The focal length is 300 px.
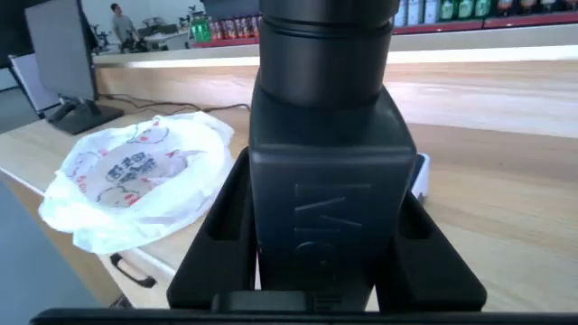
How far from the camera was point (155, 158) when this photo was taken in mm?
645

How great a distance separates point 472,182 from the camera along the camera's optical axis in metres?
0.45

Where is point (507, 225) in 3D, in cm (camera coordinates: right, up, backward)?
(27.7, -7.7, -37.2)

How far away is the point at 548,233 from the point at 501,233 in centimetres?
4.9

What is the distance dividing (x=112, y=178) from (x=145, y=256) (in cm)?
24.9

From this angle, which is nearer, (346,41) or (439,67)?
(346,41)

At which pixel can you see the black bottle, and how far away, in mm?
(323, 194), 67 mm

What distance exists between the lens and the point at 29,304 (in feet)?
4.94

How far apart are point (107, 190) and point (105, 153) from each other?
7.2 centimetres

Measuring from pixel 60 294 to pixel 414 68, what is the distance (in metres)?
1.87

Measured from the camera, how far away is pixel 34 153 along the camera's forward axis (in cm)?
86.6

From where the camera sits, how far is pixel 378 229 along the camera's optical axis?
7.4 cm

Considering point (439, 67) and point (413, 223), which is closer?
point (413, 223)

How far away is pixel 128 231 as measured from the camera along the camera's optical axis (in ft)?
1.34

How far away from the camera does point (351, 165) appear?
0.06 meters

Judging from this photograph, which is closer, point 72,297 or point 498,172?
point 498,172

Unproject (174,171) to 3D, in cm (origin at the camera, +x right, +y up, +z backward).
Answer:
(-22.7, -1.6, -60.5)

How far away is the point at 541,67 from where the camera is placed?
0.46 m
